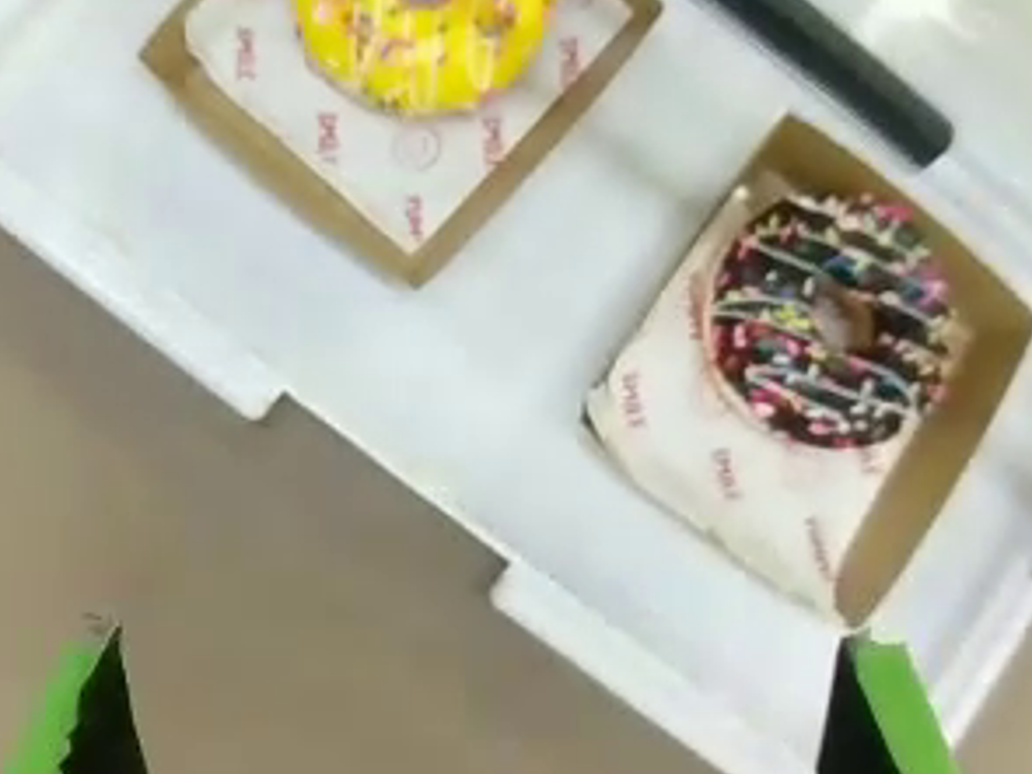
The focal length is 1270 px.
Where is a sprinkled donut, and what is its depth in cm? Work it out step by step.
Position in the image: (823, 309)
Edges: (830, 197), (830, 446)
Apparent span = 446 - 197 = 249 px
Actual span ≈ 8.8 cm
Depth = focal length × actual span / apparent span = 1270 × 8.8 / 249 = 44.9 cm
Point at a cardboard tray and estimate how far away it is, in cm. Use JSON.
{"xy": [250, 141], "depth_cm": 44.7}
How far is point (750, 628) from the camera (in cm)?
44.4
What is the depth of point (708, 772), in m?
0.45
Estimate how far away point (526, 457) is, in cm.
44.6
